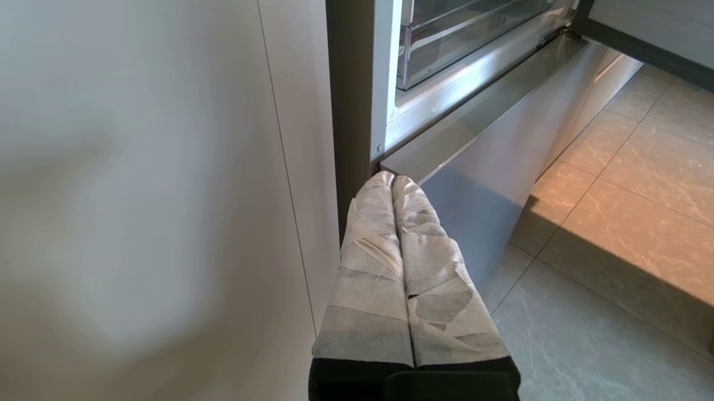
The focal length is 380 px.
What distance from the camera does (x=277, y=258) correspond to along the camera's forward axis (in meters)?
0.419

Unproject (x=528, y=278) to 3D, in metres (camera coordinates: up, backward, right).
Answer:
(-0.262, -1.263, 0.577)

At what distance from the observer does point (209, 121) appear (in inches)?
10.65

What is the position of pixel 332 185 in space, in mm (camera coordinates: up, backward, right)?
(17, -445, -29)

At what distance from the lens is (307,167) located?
0.389m

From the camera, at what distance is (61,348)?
0.261 metres

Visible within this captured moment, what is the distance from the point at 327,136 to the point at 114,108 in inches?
8.05

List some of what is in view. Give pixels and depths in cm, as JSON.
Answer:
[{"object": "cabinet panel", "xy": [130, 198], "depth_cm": 25.1}]

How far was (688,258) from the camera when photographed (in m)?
1.304

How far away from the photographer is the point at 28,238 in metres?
0.214

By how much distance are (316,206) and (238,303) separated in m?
0.136

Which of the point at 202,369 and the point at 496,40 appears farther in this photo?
the point at 496,40

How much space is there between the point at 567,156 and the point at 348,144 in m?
1.564

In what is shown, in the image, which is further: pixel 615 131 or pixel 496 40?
pixel 615 131

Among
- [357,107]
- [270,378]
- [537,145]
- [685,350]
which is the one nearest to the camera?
[357,107]

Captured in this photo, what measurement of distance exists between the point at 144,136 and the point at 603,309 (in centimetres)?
136.8

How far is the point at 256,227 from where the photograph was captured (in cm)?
36.8

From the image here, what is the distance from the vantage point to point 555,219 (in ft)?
4.702
